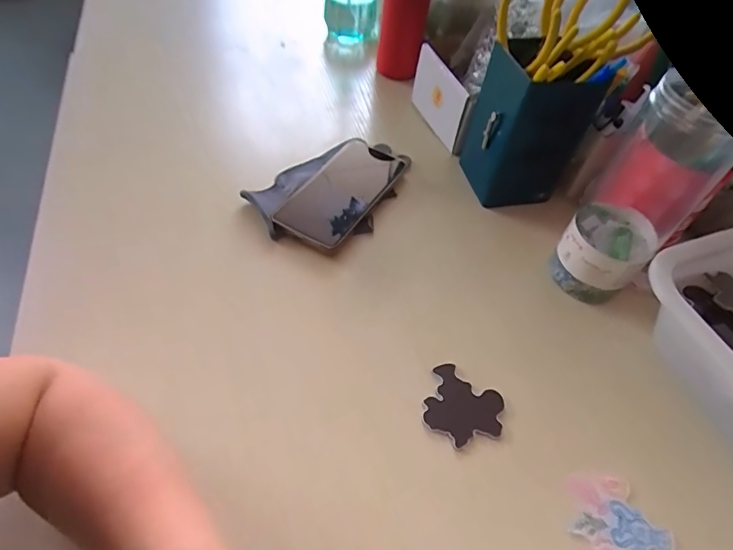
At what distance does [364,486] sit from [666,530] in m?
0.22

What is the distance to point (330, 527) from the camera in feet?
1.02

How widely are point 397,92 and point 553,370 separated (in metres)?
0.49

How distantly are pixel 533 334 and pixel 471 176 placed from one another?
0.22 meters

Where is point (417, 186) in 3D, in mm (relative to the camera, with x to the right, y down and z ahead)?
(61, -104, 548)

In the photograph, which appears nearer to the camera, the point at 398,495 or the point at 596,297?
the point at 398,495

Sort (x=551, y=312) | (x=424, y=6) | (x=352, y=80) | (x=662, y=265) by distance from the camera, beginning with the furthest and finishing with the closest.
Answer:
1. (x=352, y=80)
2. (x=424, y=6)
3. (x=551, y=312)
4. (x=662, y=265)

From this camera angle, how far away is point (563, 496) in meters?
0.34

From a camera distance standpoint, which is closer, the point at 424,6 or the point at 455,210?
the point at 455,210

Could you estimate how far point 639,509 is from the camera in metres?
0.34

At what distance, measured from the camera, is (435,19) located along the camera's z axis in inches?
27.36

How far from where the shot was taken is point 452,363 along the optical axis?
0.39 meters

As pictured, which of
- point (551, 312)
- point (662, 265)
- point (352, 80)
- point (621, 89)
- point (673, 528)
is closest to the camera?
point (673, 528)

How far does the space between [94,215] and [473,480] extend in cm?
64.0

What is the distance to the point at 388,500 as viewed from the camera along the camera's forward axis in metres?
0.33

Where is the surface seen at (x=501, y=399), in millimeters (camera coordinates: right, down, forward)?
(111, 102, 380)

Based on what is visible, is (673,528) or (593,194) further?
(593,194)

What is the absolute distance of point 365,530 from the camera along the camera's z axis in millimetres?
314

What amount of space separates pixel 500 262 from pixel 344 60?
48.2cm

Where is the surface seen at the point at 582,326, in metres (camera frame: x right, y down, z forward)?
(0.202, 0.048, 0.435)

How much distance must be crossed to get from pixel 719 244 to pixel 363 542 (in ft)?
1.27

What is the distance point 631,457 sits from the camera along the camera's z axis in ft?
1.18

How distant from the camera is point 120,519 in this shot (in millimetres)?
214
